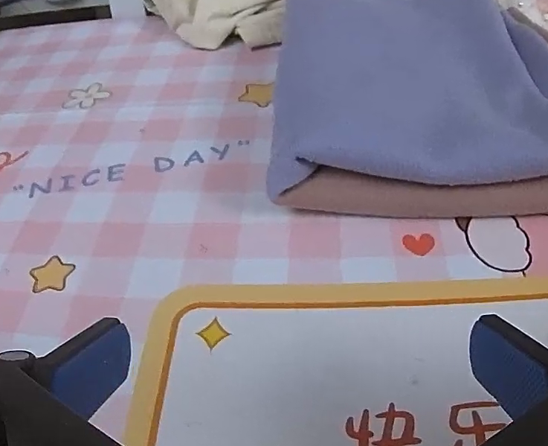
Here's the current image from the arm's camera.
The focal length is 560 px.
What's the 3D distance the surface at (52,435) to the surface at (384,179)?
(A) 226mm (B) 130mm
A

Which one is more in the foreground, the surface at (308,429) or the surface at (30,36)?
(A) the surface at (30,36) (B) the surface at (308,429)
B

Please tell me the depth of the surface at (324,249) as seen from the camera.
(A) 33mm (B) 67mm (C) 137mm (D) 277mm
D

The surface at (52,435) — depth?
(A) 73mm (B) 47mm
A

